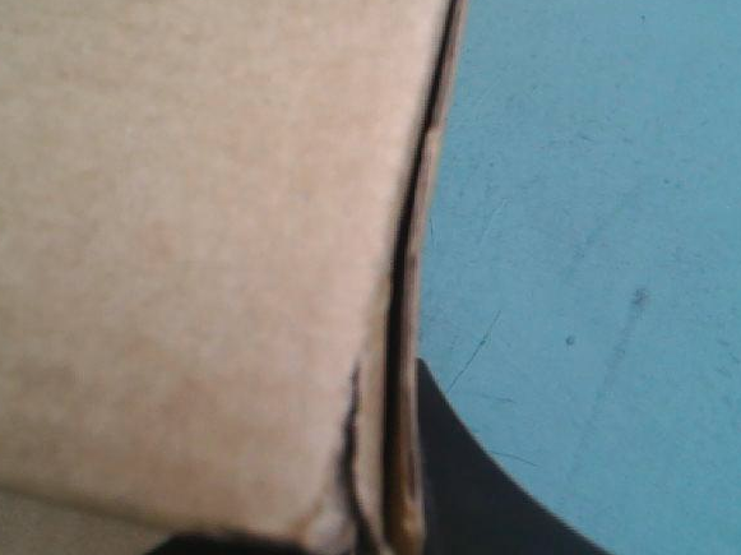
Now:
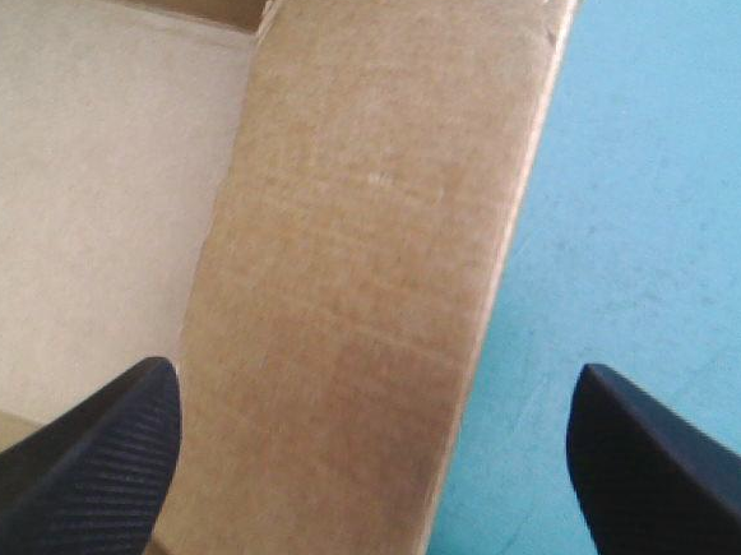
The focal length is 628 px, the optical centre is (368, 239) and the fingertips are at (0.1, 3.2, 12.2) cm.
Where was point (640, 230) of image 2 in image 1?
[571, 87]
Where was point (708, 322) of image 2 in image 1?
[630, 156]
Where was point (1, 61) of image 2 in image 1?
out of view
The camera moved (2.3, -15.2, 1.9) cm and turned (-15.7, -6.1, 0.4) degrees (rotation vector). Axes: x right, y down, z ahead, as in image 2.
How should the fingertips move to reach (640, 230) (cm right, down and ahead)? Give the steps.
Match in image 1: (571, 87)
Lens distortion: small
Corrected for the turn = (571, 87) rotated by (15.7, 6.1, -0.4) degrees = (676, -128)
Shift in y = -128 − 230 = -358 px
Pixels from centre = -128 − 239 = -367 px
Depth = (focal length × move down − pixels from centre × move ahead) ÷ shift = (628 × (-15.2) − (-367) × 1.9) ÷ (-358) = (-9545.6 − (-697.3)) ÷ (-358) = -8848.3 ÷ (-358) = 24.7 cm
Right of the camera = (x − centre x) × depth ÷ focal length = (640 − 368) × 24.7 ÷ 628 = 10.7 cm
Down from the camera = (y − centre y) × depth ÷ focal length = (230 − 239) × 24.7 ÷ 628 = -0.4 cm
From the fingertips = (right, down, depth) − fingertips = (10.7, -0.4, 24.7) − (0.1, 3.2, 12.2) = (10.6, -3.6, 12.5) cm
If I closed now, would that point be between the fingertips? no
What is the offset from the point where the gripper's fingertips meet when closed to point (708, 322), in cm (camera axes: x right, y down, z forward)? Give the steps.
Match in image 1: (630, 156)
Lens distortion: small
Corrected for the turn = (630, 156) rotated by (15.7, 6.1, -0.4) degrees = (737, -43)
Shift in y = -43 − 322 = -365 px
Pixels from centre = -43 − 239 = -282 px
Depth = (focal length × move down − pixels from centre × move ahead) ÷ shift = (628 × (-15.2) − (-282) × 1.9) ÷ (-365) = (-9545.6 − (-535.8)) ÷ (-365) = -9009.8 ÷ (-365) = 24.7 cm
Right of the camera ≈ 13.2 cm
Down from the camera ≈ 3.2 cm
From the fingertips = (right, down, depth) − fingertips = (13.2, 3.2, 24.7) − (0.1, 3.2, 12.2) = (13.1, 0.0, 12.5) cm
If I closed now, would that point be between the fingertips? no
